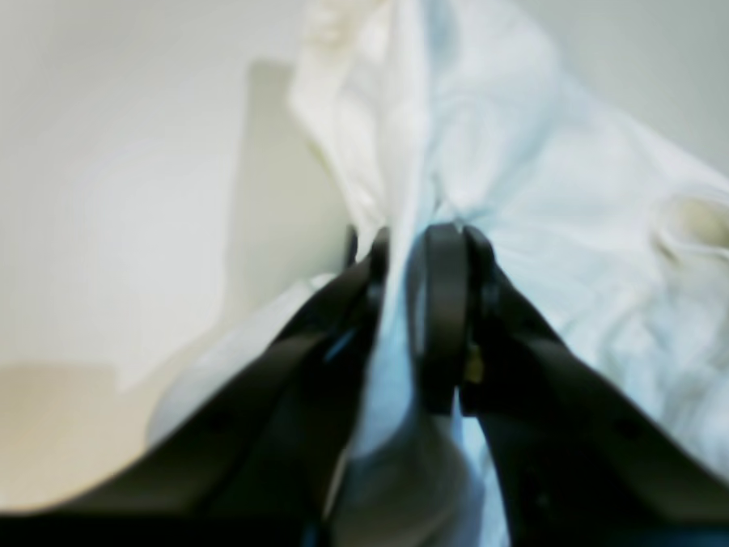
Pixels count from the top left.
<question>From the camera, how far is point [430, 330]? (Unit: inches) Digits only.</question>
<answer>3.8</answer>
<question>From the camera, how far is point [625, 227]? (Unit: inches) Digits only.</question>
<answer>8.0</answer>
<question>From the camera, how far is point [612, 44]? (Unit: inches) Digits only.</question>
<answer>9.2</answer>
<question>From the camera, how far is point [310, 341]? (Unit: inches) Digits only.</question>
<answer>3.3</answer>
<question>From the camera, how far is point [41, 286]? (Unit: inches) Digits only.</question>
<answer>7.5</answer>
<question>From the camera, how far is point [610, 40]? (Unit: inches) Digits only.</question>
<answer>9.2</answer>
